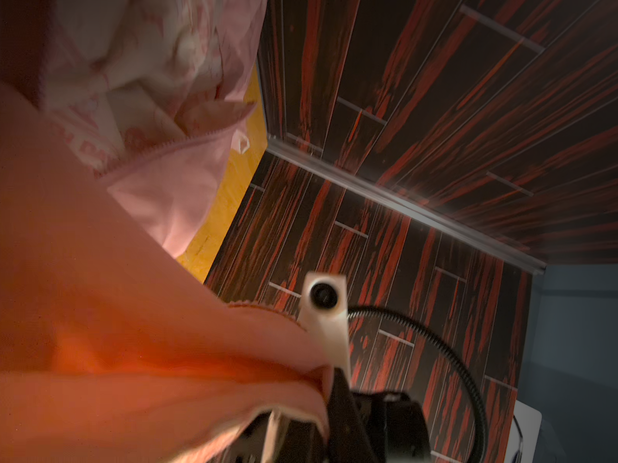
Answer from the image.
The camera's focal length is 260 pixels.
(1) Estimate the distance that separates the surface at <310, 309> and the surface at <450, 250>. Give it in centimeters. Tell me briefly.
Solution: About 73.5 centimeters, straight-line.
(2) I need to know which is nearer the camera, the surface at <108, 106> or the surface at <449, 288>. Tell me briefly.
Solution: The surface at <108, 106>.
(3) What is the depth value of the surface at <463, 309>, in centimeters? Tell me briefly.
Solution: The camera is 75.3 centimeters from the surface at <463, 309>.
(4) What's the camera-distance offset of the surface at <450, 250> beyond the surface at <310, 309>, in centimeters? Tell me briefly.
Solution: 58.7 centimeters, approximately.
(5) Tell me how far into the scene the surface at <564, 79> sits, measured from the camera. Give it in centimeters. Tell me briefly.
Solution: I'd say 30.7 centimeters.
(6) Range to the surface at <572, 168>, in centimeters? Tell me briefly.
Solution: Roughly 41.3 centimeters from the viewpoint.
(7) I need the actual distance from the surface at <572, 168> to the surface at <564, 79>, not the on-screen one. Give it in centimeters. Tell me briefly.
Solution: Roughly 18.2 centimeters.
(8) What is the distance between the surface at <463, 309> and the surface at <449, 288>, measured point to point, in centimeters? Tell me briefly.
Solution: ~6.8 centimeters
